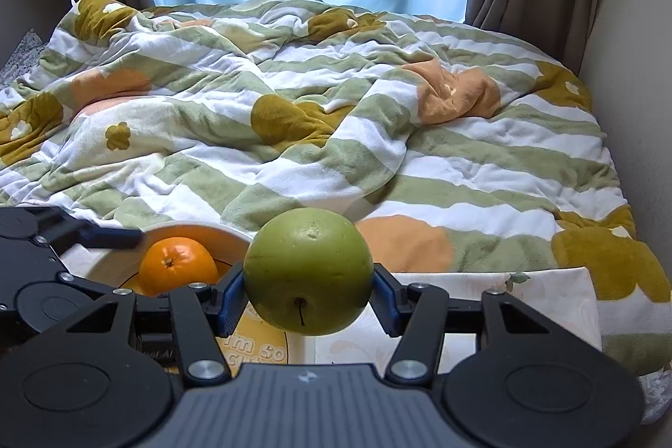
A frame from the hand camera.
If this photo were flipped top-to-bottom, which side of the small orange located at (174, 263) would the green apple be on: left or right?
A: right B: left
A
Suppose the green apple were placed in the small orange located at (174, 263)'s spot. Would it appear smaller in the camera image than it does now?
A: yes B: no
A
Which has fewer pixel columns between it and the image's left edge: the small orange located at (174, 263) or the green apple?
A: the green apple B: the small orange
B
